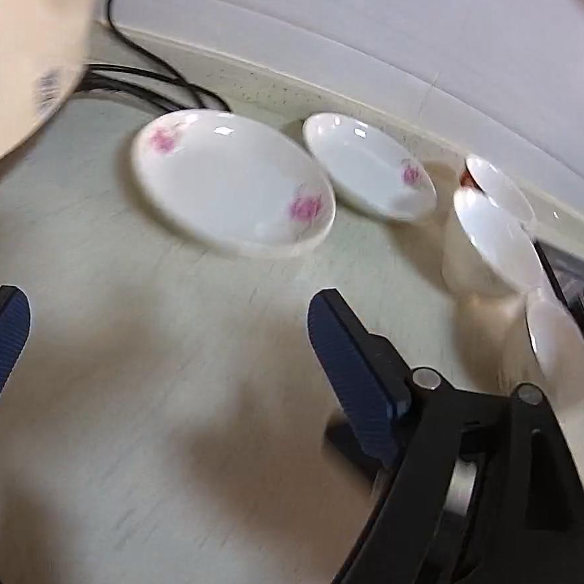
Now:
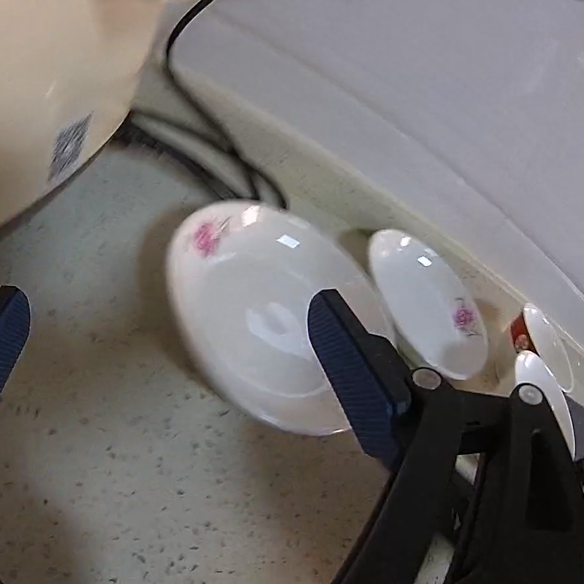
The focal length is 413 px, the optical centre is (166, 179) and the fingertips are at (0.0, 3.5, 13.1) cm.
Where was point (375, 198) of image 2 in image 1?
[308, 91]
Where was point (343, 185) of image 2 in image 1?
[276, 86]
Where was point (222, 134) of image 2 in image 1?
[167, 67]
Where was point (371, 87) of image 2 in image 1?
[278, 3]
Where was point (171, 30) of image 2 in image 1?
out of view
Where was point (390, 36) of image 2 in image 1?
out of view
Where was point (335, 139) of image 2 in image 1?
[259, 50]
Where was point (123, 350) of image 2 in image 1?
[113, 223]
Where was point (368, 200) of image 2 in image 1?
[302, 94]
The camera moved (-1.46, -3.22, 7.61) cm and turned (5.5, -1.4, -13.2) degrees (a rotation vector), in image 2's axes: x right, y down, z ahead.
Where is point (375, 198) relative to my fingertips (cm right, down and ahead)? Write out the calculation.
Same point in image 1: (308, 91)
Lens distortion: too large to triangulate
Estimated depth ~ 31.5 cm
Right of the camera ~ 17.6 cm
Down from the camera ~ 1.6 cm
From the fingertips = (right, down, depth) - fingertips = (17.6, 1.6, 31.5) - (0.0, 3.5, 13.1) = (17.6, -1.9, 18.4) cm
Between the fingers? no
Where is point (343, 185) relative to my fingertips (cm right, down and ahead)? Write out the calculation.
Same point in image 1: (276, 86)
Lens distortion: too large to triangulate
Estimated depth ~ 31.9 cm
Right of the camera ~ 14.6 cm
Down from the camera ~ 0.5 cm
From the fingertips = (right, down, depth) - fingertips = (14.6, 0.5, 31.9) - (0.0, 3.5, 13.1) = (14.6, -3.0, 18.8) cm
Between the fingers? no
